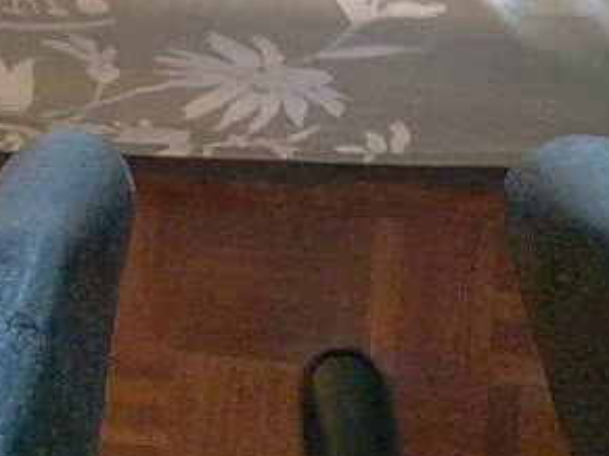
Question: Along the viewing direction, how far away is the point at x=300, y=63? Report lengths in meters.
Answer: About 0.349 m from the camera.

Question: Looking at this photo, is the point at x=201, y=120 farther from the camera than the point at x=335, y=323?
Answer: Nope.

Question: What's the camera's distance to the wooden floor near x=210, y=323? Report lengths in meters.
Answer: The wooden floor near x=210, y=323 sits about 0.705 m away.

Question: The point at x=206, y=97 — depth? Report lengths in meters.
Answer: Looks like 0.385 m.

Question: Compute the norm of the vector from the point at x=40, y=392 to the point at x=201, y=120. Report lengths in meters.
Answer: Approximately 0.355 m.

